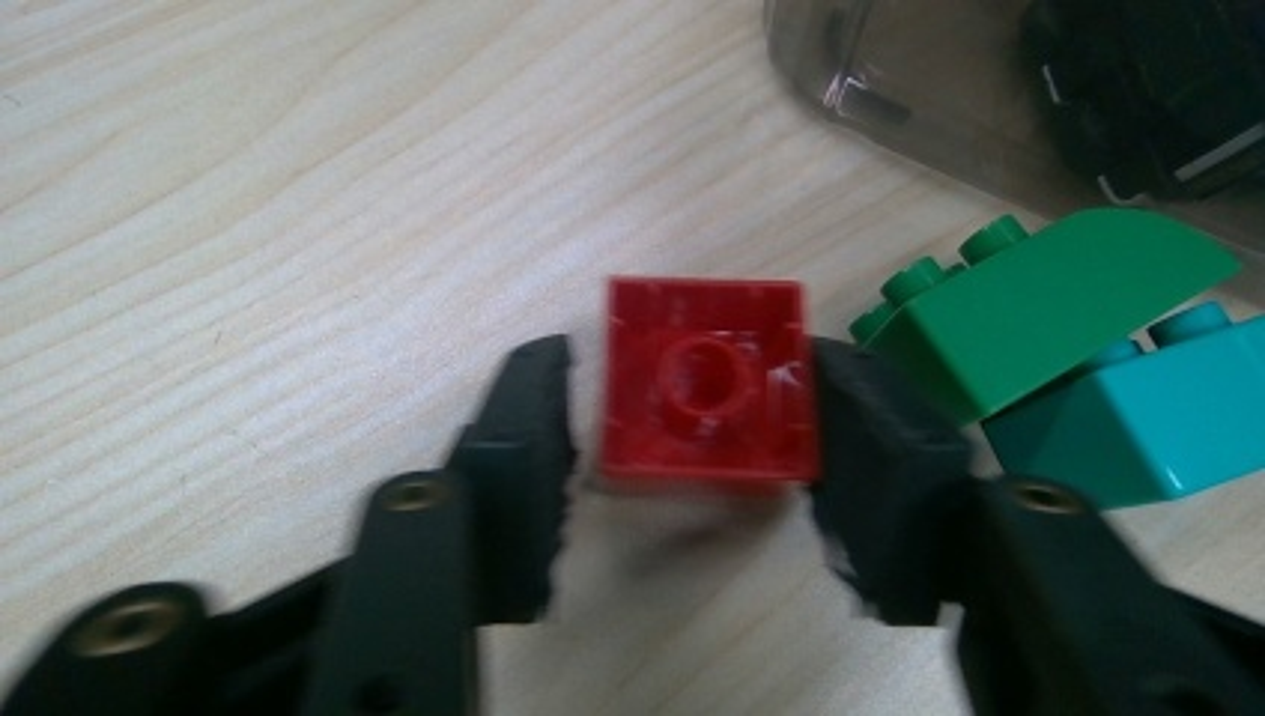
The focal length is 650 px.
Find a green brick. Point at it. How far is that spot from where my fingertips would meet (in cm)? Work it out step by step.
Where the fingertips would meet: pixel (687, 401), depth ≈ 11.4 cm
Green brick: pixel (986, 323), depth ≈ 9.2 cm
Ahead = object depth − fingertip depth = 9.2 − 11.4 = -2.2 cm
Right of the fingertips ≈ 4.1 cm
Down from the fingertips ≈ -1.2 cm
Distance = √(ahead² + right² + down²) = √((-2.2)² + 4.1² + (-1.2)²) = 4.8 cm
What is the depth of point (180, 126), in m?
0.143
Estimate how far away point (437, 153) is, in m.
0.140
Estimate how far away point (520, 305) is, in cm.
12.8
